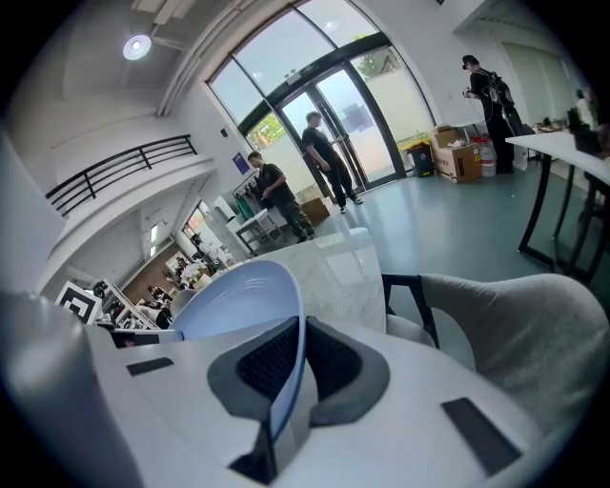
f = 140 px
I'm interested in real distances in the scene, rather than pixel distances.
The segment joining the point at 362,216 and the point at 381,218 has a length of 0.34 m.
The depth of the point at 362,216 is 2.03 m.
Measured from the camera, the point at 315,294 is 0.30 m away.
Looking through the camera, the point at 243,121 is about 2.39 m away.
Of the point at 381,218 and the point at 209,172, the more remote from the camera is the point at 209,172.
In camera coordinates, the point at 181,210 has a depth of 4.05 m.
